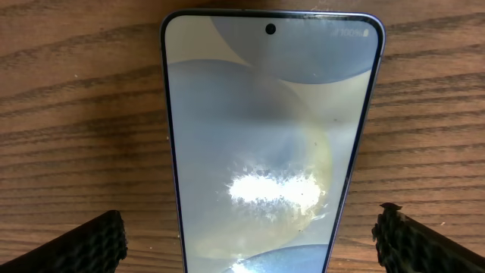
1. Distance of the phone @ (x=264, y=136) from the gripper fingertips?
3.5 cm
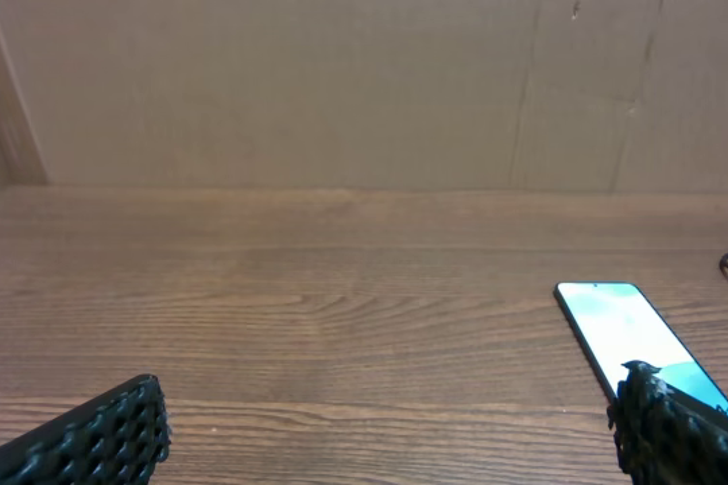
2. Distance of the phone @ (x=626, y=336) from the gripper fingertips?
32.2 cm
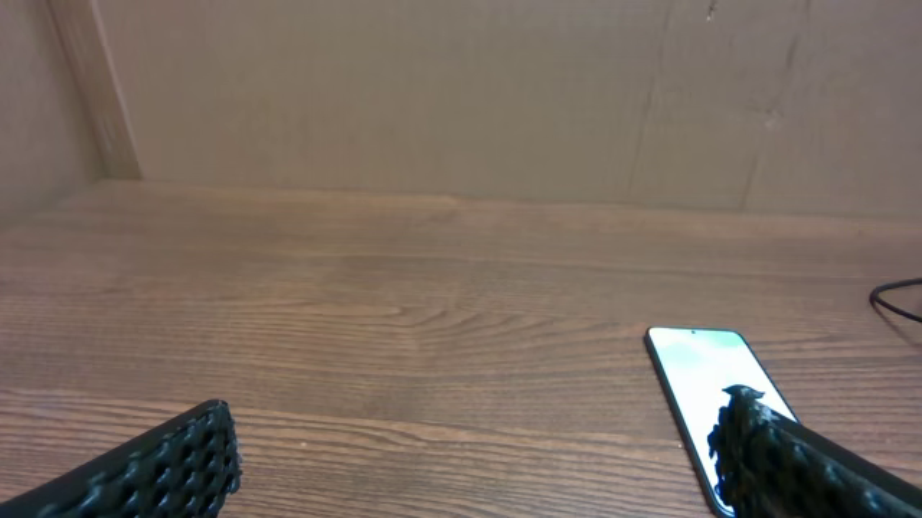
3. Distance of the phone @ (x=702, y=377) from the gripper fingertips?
28.7 cm
